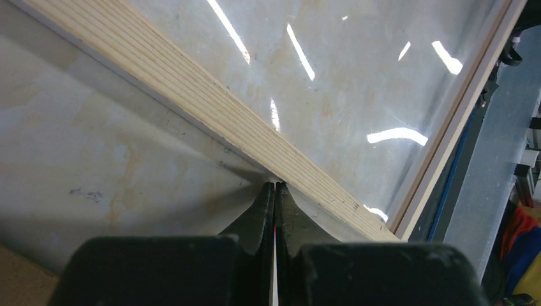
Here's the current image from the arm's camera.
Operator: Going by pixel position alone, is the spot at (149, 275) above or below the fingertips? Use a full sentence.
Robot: The spot at (149, 275) appears below the fingertips in the frame.
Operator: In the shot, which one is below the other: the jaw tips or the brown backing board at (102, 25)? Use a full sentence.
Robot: In the shot, the jaw tips are below the brown backing board at (102, 25).
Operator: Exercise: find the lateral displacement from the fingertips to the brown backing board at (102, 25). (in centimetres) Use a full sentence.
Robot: The left-right offset of the brown backing board at (102, 25) with respect to the end effector is 5.4 centimetres to the left.
